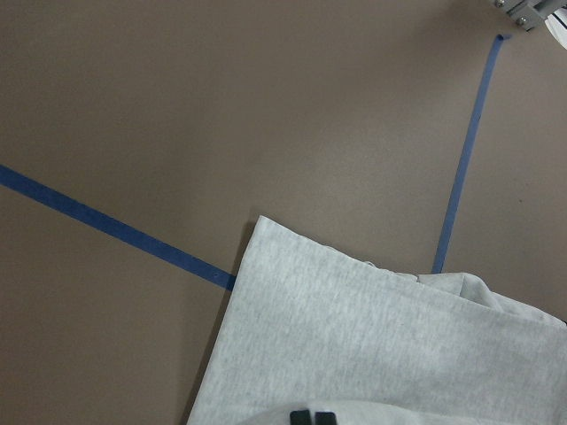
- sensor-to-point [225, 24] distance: 31.2 cm.
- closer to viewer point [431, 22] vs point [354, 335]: Point [354, 335].
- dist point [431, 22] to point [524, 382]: 33.5 cm.
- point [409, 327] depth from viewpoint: 31.4 cm.
